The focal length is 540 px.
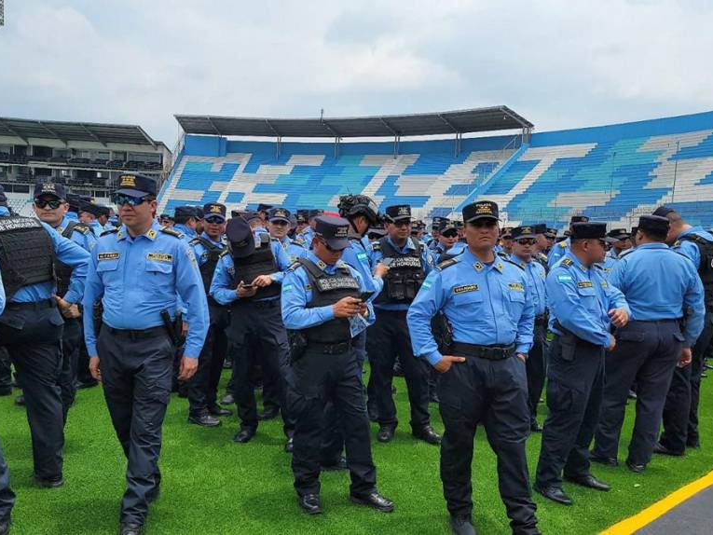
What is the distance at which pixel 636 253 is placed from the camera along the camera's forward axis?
458 centimetres

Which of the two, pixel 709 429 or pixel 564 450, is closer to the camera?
pixel 564 450

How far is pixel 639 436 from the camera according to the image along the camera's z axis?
15.3ft

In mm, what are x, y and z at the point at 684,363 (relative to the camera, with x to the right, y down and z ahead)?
(2825, 832, 4756)

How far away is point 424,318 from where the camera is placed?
11.3ft

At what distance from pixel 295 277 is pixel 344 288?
33 centimetres

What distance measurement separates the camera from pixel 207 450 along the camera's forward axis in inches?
182

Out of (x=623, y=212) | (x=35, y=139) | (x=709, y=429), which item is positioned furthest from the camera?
(x=35, y=139)

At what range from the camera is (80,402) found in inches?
224

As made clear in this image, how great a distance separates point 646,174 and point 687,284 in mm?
23594

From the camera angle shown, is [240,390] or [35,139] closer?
[240,390]

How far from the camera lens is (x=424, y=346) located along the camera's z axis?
11.0 ft

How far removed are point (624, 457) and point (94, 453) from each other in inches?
183

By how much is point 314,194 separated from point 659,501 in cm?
3042

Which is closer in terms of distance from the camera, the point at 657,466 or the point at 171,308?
the point at 171,308

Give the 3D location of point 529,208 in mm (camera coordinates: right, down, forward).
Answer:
(8535, -2926, 26938)

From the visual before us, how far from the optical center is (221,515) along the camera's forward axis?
350 cm

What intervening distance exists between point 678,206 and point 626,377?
833 inches

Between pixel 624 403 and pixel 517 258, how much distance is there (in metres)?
2.06

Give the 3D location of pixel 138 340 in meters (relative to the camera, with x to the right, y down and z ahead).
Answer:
(-1.36, 0.46, 3.31)

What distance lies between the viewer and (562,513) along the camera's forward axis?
3.81 meters

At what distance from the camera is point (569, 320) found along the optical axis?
399 centimetres

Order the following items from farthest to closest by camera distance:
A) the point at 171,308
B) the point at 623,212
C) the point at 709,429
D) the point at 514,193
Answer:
the point at 514,193 → the point at 623,212 → the point at 709,429 → the point at 171,308
